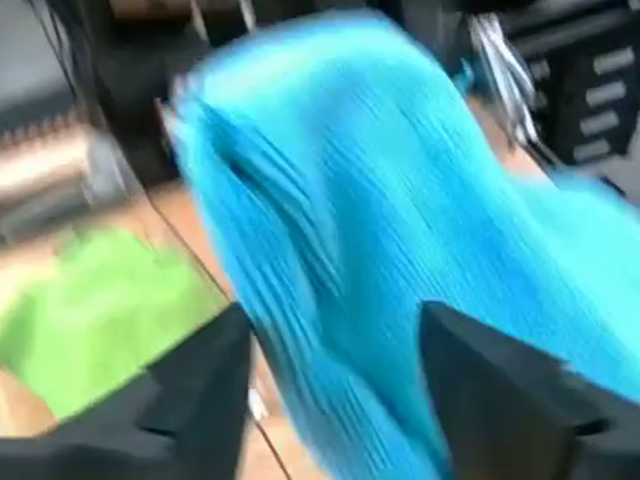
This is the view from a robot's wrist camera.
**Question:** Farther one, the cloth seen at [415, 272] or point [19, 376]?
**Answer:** I'd go with point [19, 376].

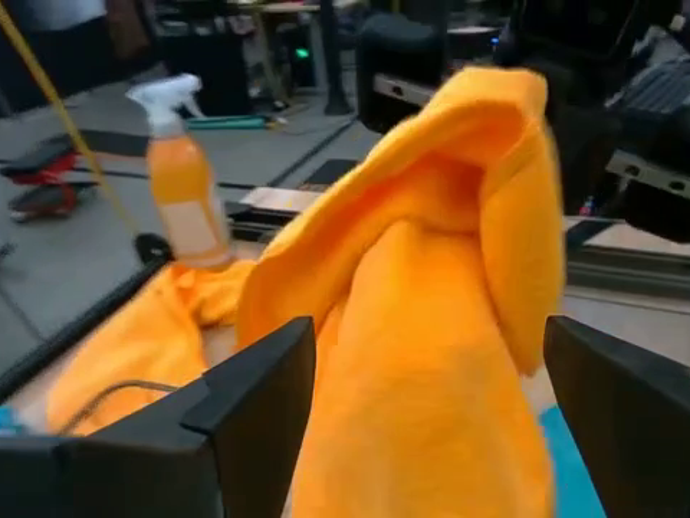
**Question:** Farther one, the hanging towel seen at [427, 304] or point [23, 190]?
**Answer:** I'd go with point [23, 190].

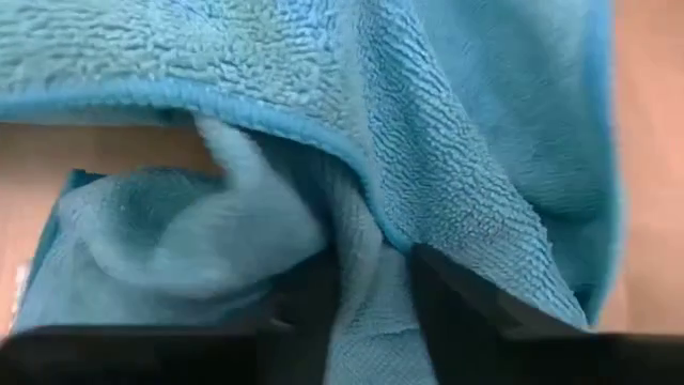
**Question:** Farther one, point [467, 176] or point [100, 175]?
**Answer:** I'd go with point [100, 175].

